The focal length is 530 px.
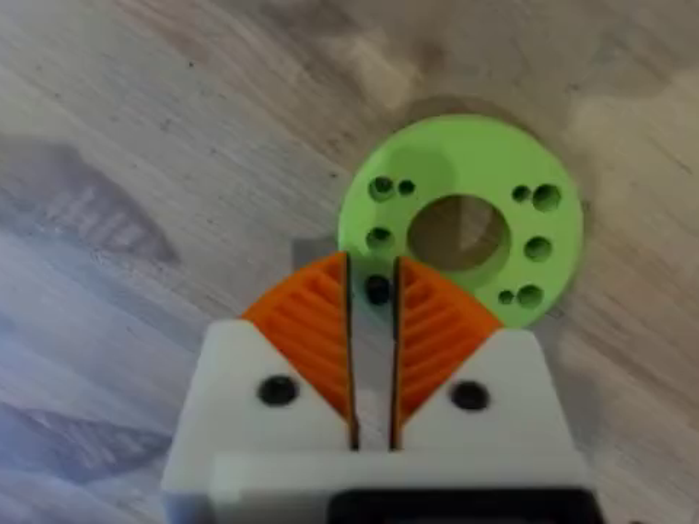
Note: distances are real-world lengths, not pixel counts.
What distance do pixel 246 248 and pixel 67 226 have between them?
0.08 m

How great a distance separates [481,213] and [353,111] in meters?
0.06

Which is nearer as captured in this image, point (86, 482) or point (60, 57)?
point (60, 57)

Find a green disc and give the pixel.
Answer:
[463,233]

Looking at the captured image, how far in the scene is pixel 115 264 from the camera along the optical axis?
9.31 inches

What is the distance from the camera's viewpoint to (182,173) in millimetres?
219

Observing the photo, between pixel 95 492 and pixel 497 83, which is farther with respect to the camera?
pixel 95 492

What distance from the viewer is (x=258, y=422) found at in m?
0.12

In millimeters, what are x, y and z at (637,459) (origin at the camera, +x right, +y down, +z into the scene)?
(135, 93, 248)

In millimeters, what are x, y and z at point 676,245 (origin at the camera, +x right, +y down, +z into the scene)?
(131, -7, 210)

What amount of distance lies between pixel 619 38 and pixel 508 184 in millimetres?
63

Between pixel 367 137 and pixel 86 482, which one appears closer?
pixel 367 137

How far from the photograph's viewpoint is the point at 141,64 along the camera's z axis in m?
0.20

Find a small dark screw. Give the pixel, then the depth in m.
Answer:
[377,291], 0.208 m

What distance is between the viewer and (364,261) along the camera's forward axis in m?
0.20

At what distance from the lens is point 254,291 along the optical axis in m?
0.24

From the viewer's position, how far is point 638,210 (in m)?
0.21

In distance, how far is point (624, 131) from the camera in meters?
0.20

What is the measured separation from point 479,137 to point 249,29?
3.67 inches
